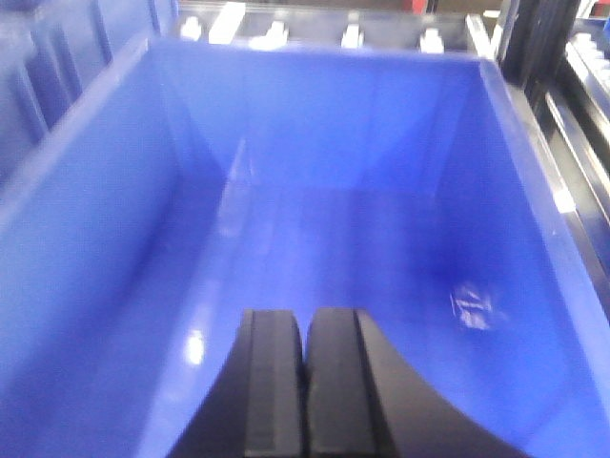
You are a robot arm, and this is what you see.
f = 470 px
Based on this photo, what's the distance between the dark frame post near (530,37) and the surface at (381,387)?
Answer:
around 80 centimeters
How far into the scene is the dark frame post near (530,37), counting from the camera?
Answer:
around 74 centimeters
distance from camera to the surface at (381,387)?
Answer:
around 8 centimeters
Of the surface at (273,213) and the surface at (488,176), which has the smaller depth?
Answer:
the surface at (488,176)
Determine whether the surface at (432,208) or the surface at (523,342) is closer to the camera.
Answer:
the surface at (523,342)
What distance separates the surface at (389,312) from the camera?
Answer:
around 43 centimeters
Distance of the surface at (238,246) from the lens?
Answer:
around 49 centimeters
